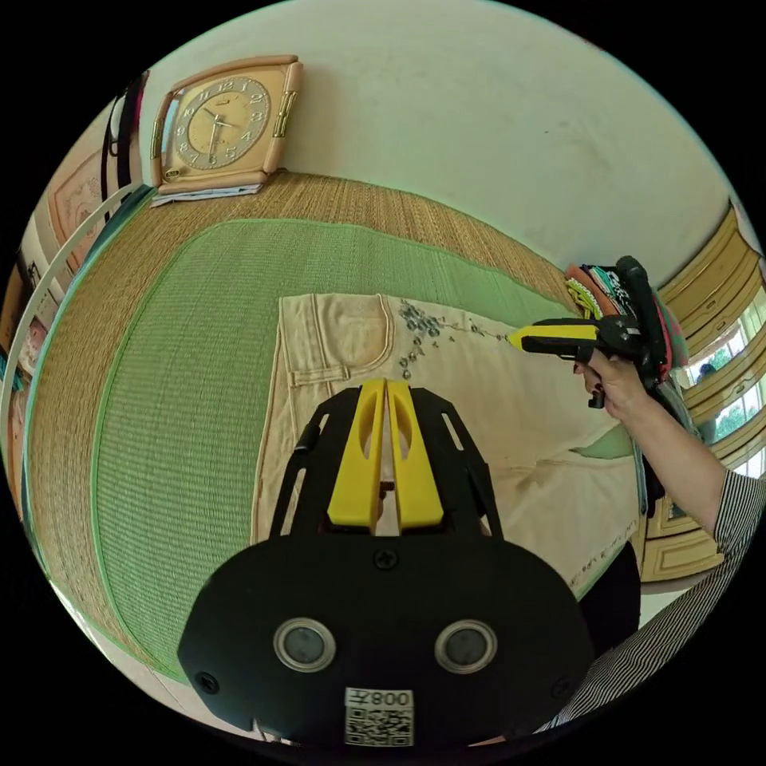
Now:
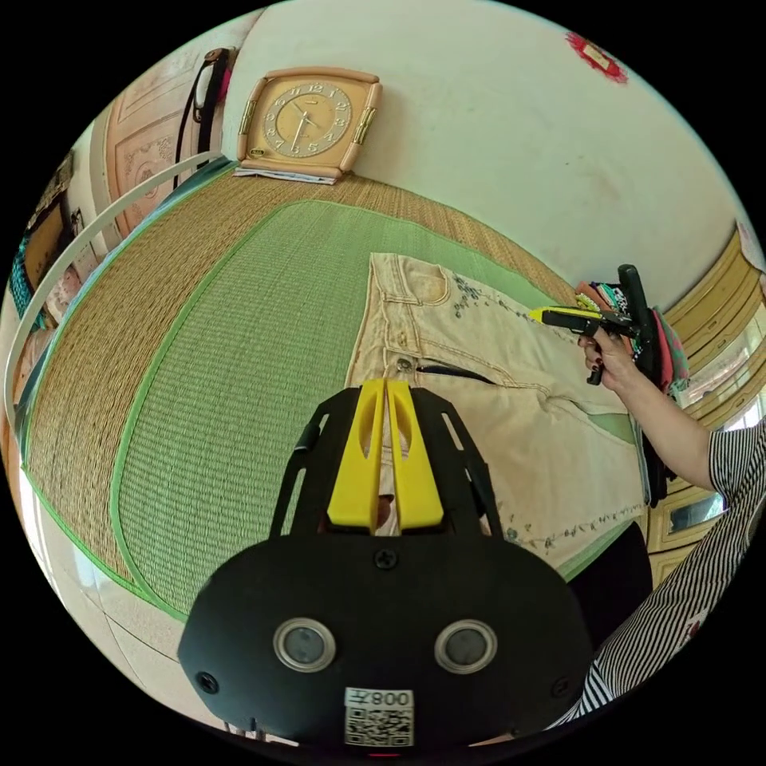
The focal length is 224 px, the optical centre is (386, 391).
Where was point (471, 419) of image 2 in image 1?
hidden
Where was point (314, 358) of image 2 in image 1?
[219, 487]
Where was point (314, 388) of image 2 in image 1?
[226, 525]
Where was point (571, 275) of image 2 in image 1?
[559, 257]
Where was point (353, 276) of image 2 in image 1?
[257, 343]
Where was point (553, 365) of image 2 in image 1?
[541, 403]
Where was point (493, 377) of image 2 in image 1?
hidden
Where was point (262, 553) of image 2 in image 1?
on the gripper
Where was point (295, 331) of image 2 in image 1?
[194, 452]
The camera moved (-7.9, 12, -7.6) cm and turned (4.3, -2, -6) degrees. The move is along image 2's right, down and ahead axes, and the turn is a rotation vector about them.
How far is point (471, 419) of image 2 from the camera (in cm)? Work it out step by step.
Match in image 1: hidden, so can't triangulate
Depth: about 25.2 cm
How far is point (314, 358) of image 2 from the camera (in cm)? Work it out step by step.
Match in image 1: (219, 487)
Lens distortion: too large to triangulate
Depth: about 23.6 cm
